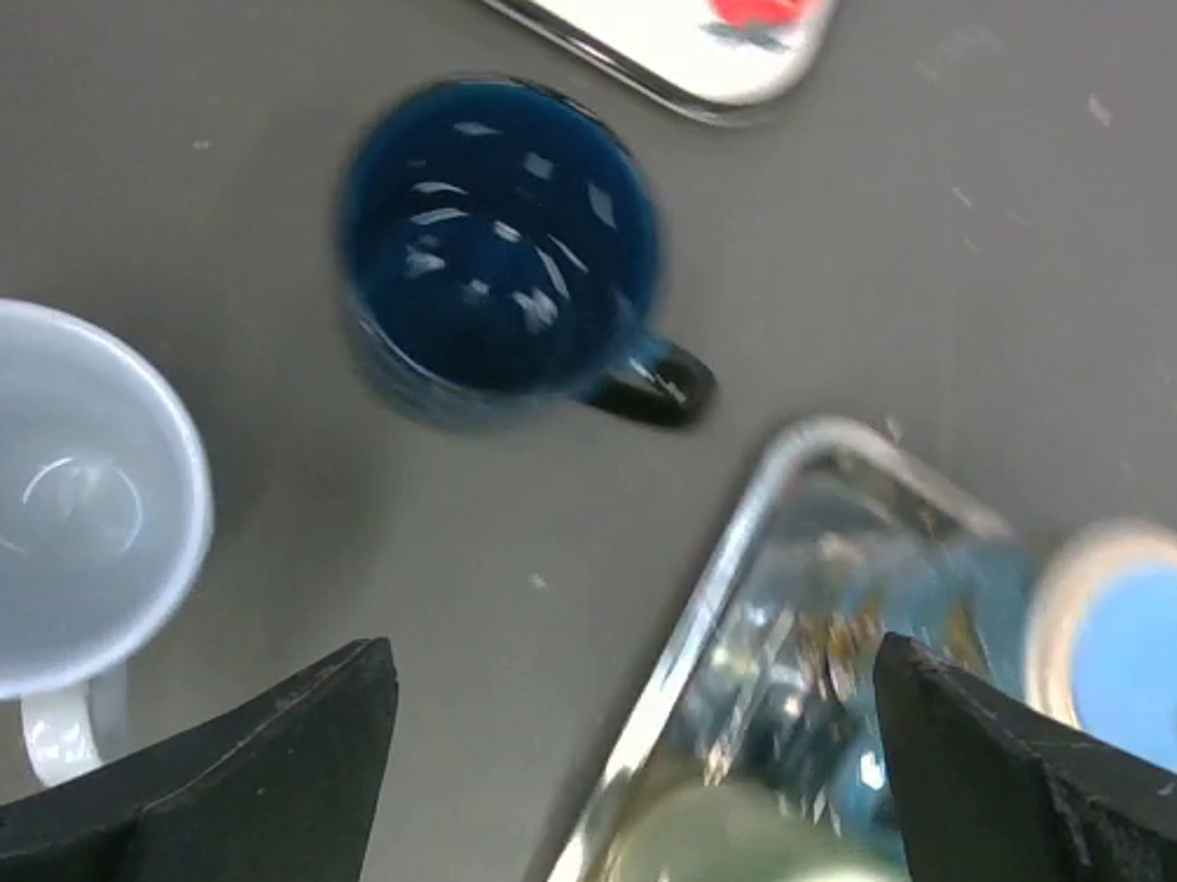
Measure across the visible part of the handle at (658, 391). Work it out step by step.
Actual size ≈ 3.3 cm
Edges: (632, 419), (694, 355)
Apparent size = √((694 − 632)² + (419 − 355)²) = 89 px
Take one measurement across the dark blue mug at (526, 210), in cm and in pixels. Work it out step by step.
Actual size ≈ 9.0 cm
Edges: (526, 85), (526, 410)
Apparent size = 410 − 85 = 325 px
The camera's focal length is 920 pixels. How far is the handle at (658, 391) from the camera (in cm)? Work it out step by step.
Distance from the camera = focal length × actual size ÷ apparent size = 920 × 3.3 ÷ 89 = 34.1 cm
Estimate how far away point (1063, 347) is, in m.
0.408
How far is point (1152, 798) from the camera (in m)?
0.082
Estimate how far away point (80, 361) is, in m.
0.207
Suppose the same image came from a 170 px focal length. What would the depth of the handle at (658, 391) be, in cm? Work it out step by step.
Distance from the camera = focal length × actual size ÷ apparent size = 170 × 3.3 ÷ 89 = 6.3 cm
